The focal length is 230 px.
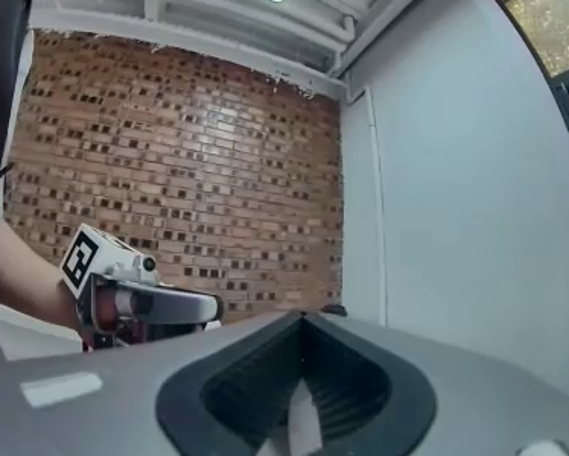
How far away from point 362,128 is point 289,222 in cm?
84.0

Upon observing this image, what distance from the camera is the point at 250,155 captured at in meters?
1.413

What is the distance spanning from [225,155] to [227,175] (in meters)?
0.127

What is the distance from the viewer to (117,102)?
1.126m

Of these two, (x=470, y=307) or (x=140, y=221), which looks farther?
(x=140, y=221)

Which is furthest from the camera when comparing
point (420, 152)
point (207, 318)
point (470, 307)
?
point (420, 152)

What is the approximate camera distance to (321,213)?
5.112 feet

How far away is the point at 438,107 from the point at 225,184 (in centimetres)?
123.4

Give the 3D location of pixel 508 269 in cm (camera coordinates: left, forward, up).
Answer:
(-78.3, 60.4, -17.1)

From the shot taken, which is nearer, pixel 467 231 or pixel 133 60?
pixel 467 231

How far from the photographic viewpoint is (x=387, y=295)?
1163 millimetres

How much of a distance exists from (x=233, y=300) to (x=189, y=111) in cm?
116.2

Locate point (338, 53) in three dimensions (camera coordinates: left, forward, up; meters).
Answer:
(-0.386, 1.417, 1.301)

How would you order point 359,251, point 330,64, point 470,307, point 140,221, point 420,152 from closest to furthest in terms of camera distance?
point 470,307, point 420,152, point 140,221, point 359,251, point 330,64

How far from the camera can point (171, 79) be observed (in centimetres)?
125.8

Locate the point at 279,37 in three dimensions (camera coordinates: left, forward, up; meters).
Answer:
(0.078, 1.586, 1.610)

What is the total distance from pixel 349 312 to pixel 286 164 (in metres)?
1.059

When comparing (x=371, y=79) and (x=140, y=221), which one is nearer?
(x=140, y=221)

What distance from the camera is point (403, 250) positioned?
1089mm

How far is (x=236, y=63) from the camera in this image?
144.2cm

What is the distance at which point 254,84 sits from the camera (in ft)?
4.869

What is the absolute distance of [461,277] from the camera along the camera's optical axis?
783mm

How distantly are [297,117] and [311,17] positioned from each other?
0.712m
